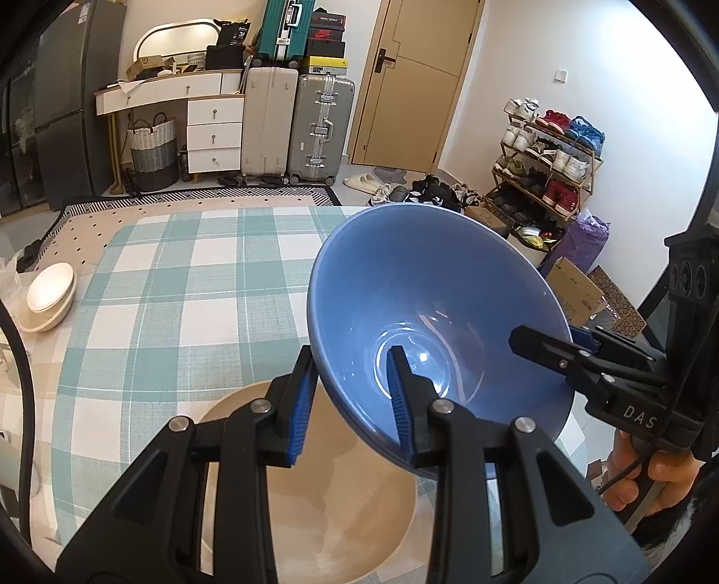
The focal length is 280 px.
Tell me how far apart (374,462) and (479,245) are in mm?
270

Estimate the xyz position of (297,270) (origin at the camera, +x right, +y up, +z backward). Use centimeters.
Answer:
(-11.0, 1.9, -54.2)

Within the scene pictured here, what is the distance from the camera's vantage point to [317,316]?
118 mm

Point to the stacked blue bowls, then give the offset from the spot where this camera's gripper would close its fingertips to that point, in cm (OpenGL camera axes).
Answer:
[432, 306], offset (6.3, 1.4, -8.2)

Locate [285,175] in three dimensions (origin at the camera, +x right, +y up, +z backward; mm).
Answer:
(-544, 837, -2063)

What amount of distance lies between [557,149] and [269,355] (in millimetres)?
2045

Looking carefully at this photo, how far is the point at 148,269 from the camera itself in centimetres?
45.1

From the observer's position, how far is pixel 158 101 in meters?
1.260

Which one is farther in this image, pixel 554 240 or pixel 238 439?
pixel 554 240

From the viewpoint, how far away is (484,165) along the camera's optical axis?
2.388 m

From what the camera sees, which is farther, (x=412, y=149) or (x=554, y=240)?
(x=412, y=149)

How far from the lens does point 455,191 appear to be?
234.1cm

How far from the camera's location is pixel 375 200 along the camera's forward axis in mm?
2116

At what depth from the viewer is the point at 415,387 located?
0.094 m

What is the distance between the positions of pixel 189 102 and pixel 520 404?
86.45 inches

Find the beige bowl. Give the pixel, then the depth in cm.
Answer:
[324, 503], 23.4 cm

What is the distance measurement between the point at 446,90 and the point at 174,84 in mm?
2563

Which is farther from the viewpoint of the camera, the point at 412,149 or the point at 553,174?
the point at 412,149

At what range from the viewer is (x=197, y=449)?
64 millimetres
